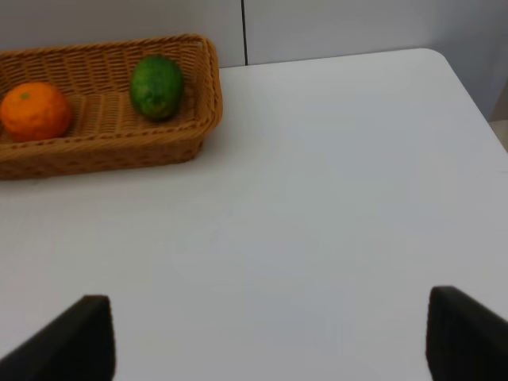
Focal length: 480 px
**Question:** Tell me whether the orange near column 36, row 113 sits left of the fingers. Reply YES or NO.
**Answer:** YES.

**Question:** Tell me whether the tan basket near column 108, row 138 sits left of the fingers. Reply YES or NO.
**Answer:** YES.

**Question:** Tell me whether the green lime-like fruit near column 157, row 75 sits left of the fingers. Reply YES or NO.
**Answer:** YES.

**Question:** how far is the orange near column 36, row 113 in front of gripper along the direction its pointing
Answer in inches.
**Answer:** 14.8 in ahead.

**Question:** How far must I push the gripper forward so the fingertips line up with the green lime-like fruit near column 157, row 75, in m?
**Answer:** 0.400 m forward.

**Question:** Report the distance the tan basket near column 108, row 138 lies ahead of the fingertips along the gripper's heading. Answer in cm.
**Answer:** Estimated 33.3 cm.

